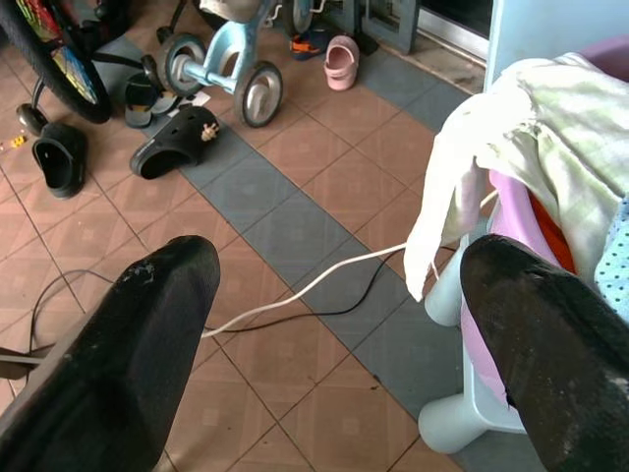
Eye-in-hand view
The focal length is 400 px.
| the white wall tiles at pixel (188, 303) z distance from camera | White wall tiles not visible. |
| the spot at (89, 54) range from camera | 112cm. |
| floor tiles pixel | (294, 227) |
